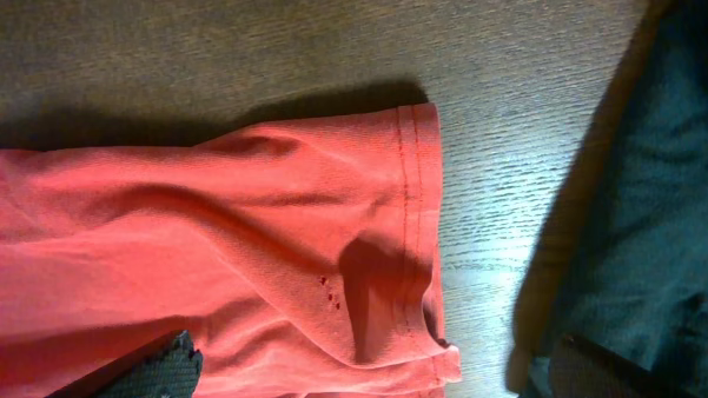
<question>Advance the TCP 0.1 meters along its approach direction: would it remain short of the dark garment at column 655, row 294? (yes/no)</question>
<answer>No</answer>
<question>Is the dark garment at column 655, row 294 on the left or right of the gripper as seen in the photo?</question>
<answer>Right</answer>
